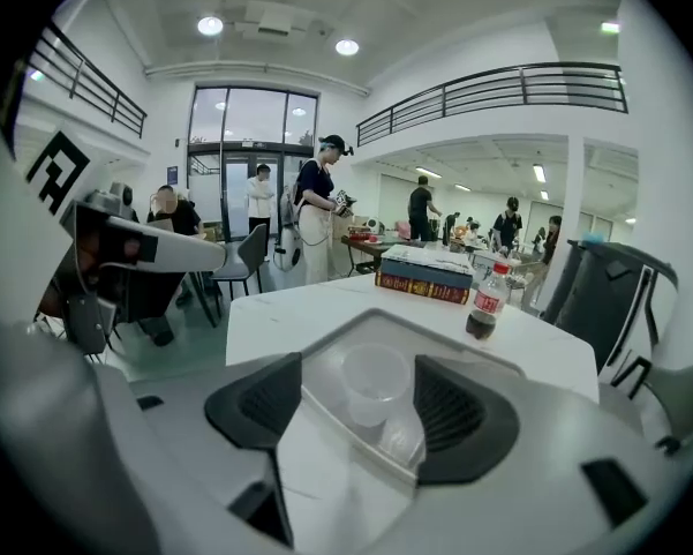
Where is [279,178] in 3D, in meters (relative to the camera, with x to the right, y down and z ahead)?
(-1.938, -2.814, 4.433)

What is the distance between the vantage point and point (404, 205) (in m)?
5.87

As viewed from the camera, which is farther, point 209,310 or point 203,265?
point 209,310

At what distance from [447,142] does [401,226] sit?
3483 millimetres

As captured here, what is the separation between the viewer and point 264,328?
0.33 meters

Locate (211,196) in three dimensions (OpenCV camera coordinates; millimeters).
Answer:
(-3677, -2149, 3839)

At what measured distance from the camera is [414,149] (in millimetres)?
3040

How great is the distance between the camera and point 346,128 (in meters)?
4.34

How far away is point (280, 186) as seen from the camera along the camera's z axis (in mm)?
4538

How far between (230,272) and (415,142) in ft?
12.78

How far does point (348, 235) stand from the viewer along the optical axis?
72.00 inches

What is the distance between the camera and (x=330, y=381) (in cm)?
21.2

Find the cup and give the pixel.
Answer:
[375,382]

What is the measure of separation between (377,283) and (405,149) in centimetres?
404.4

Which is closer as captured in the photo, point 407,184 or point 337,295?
point 337,295

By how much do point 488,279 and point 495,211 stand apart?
5756 mm

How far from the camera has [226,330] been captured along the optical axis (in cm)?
133.9

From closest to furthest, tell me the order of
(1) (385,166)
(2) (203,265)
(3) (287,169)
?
(2) (203,265) → (3) (287,169) → (1) (385,166)
